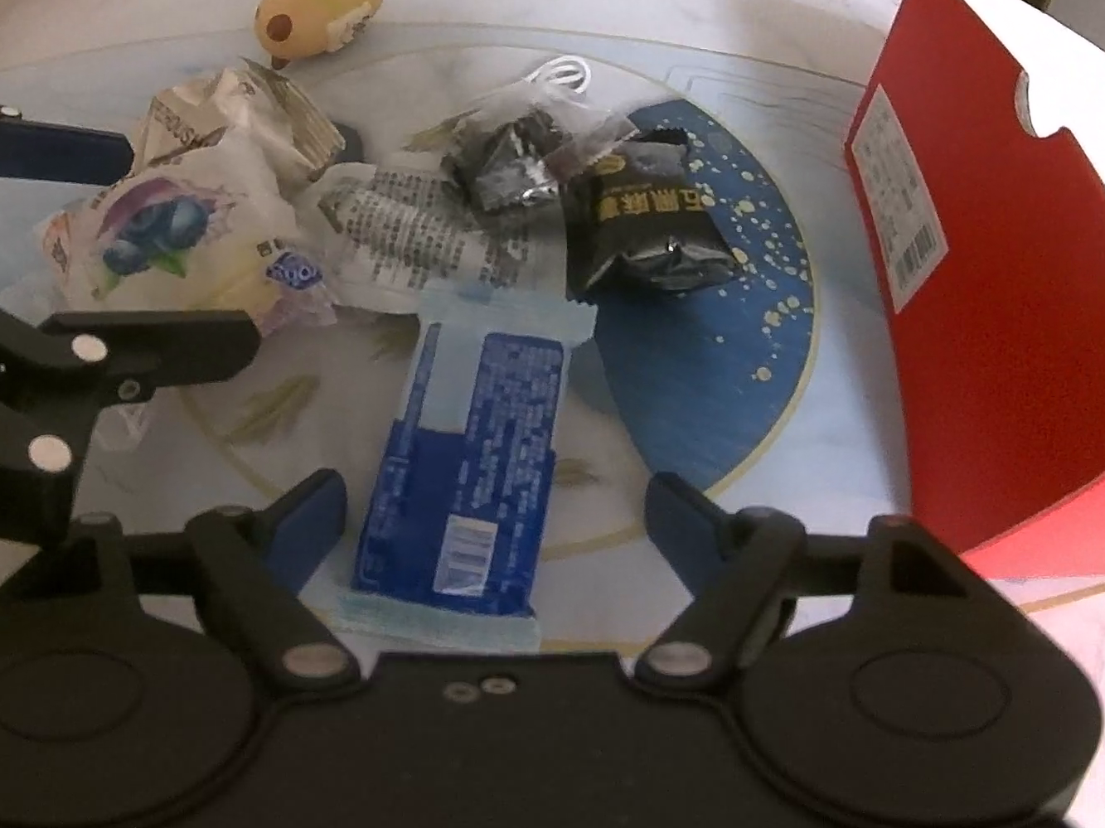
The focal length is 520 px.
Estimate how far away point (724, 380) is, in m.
0.147
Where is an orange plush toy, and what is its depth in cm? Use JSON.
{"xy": [317, 13], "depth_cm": 20.5}
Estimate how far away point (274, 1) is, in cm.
19.9
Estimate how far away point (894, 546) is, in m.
0.070
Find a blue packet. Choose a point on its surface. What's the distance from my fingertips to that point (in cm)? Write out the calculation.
Where the fingertips would meet: pixel (506, 480), depth ≈ 12.9 cm
Blue packet: pixel (456, 518), depth ≈ 11.9 cm
Ahead = object depth − fingertip depth = 11.9 − 12.9 = -1.0 cm
Right of the fingertips ≈ -1.2 cm
Down from the fingertips ≈ 0.7 cm
Total distance = √(ahead² + right² + down²) = √((-1.0)² + (-1.2)² + 0.7²) = 1.7 cm
